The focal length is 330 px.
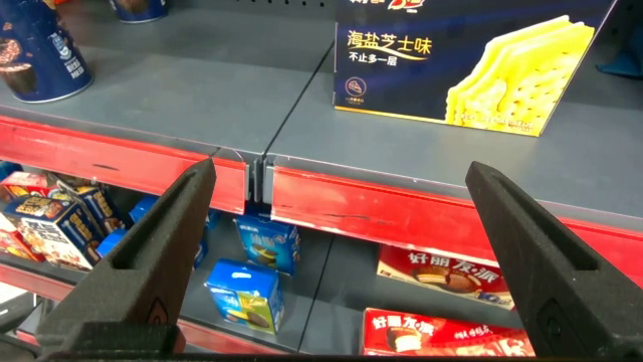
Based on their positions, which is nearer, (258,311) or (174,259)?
(174,259)

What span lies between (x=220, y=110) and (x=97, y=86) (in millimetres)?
138

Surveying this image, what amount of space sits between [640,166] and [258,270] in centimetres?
44.8

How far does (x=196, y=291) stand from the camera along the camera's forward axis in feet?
1.94

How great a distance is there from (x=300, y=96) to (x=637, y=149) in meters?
0.28

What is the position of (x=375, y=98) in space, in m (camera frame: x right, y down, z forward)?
(0.049, -0.072, 0.289)

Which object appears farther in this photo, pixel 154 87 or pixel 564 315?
pixel 154 87

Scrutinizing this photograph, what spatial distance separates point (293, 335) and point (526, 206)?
1.769 ft

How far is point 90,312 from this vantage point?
6.4 cm

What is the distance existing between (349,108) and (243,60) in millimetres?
149

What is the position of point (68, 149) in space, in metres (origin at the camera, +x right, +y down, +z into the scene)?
(-0.219, -0.027, 0.285)

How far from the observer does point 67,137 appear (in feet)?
0.91

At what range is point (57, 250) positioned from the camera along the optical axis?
1.946 ft

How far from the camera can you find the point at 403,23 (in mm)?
243

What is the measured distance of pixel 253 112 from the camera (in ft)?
0.97

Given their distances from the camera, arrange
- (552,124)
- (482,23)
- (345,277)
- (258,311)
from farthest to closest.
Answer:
(345,277), (258,311), (552,124), (482,23)

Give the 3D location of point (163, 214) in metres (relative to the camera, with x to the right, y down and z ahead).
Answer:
(-0.044, 0.010, 0.093)

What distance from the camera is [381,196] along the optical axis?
0.23 metres

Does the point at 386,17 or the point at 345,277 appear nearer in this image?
the point at 386,17

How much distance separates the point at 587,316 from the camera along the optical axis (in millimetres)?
66

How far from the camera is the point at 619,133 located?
270 mm

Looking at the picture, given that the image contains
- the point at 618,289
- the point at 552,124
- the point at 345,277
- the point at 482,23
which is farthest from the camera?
the point at 345,277

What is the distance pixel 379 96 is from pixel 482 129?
93 millimetres
